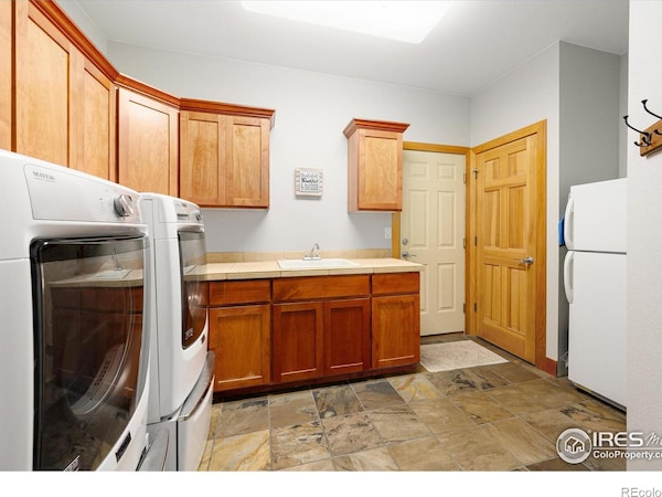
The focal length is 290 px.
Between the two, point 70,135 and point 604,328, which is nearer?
point 70,135

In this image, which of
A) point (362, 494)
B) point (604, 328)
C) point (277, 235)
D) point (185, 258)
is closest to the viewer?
point (362, 494)

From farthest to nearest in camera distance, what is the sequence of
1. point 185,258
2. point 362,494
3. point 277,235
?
point 277,235, point 185,258, point 362,494

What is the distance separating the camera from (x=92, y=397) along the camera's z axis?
66 cm

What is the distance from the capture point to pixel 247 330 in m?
2.07

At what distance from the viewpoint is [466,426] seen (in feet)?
5.64

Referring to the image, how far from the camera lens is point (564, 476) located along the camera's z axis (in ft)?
1.50

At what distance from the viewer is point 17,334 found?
454 millimetres

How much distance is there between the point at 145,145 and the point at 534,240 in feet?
10.6

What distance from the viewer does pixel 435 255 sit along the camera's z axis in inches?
126

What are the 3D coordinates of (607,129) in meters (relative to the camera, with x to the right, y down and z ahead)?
(2.40, -1.03, 2.40)

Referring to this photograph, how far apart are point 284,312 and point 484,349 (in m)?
2.16

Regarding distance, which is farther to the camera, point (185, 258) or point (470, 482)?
point (185, 258)

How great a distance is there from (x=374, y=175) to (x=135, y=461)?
2429 millimetres

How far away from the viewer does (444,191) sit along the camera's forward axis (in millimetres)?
3223

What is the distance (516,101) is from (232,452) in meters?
3.62

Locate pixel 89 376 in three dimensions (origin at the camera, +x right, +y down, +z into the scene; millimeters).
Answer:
(-540, 287, 657)

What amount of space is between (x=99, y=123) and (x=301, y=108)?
163 centimetres

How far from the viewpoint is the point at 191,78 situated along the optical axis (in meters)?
2.56

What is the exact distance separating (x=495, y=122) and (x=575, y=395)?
2559mm

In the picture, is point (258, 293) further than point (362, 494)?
Yes

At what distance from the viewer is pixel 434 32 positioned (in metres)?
2.23

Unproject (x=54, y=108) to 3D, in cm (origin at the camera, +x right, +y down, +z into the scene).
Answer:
(-125, -63, 133)
